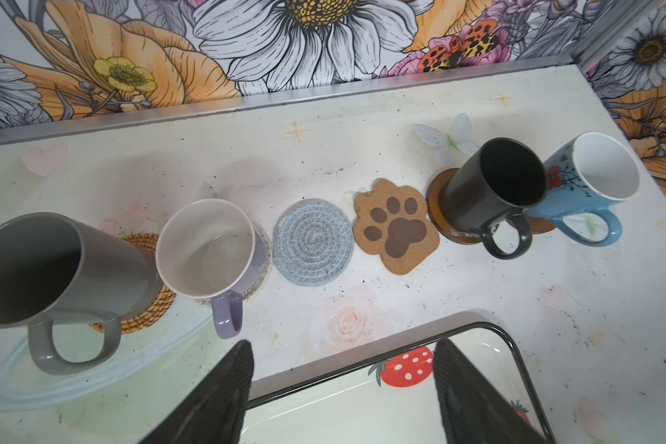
To grasp the black mug located at (478, 196), the jaws have to slide right.
